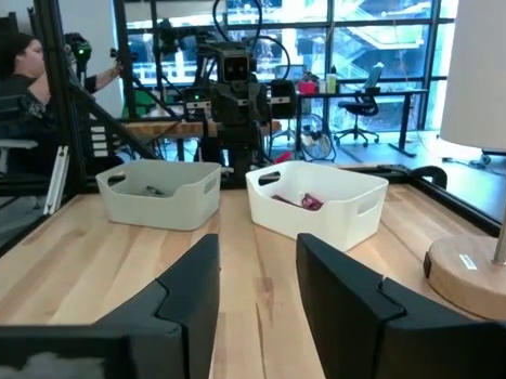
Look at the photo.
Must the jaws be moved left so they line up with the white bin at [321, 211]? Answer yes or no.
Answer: no
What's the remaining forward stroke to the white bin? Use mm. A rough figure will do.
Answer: 335 mm
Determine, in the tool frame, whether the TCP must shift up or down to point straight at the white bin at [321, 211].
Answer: down
